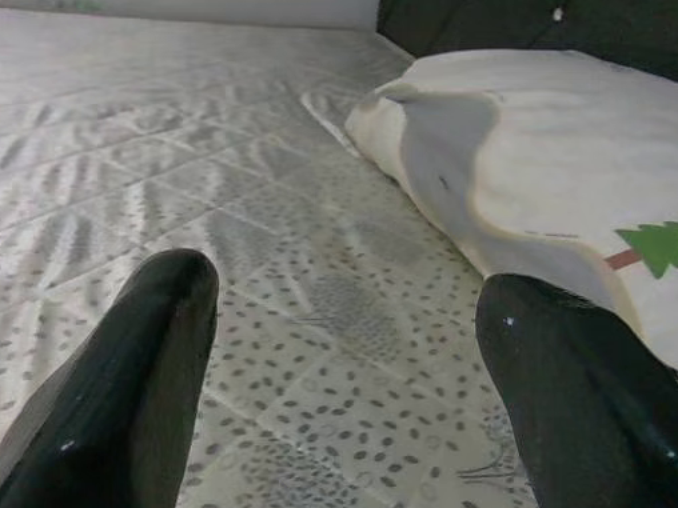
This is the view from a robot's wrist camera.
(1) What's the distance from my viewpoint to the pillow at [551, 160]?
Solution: Somewhere near 405mm.
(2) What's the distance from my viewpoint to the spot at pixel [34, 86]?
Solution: Somewhere near 749mm.
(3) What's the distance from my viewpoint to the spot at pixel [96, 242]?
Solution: Somewhere near 452mm.
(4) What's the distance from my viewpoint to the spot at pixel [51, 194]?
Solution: Somewhere near 509mm.
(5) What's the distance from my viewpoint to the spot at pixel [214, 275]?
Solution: Somewhere near 98mm.
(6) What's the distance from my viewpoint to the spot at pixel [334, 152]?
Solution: Somewhere near 692mm.
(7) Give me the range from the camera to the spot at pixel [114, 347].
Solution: 68mm, roughly.
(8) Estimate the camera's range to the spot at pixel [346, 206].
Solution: The spot at pixel [346, 206] sits about 571mm away.
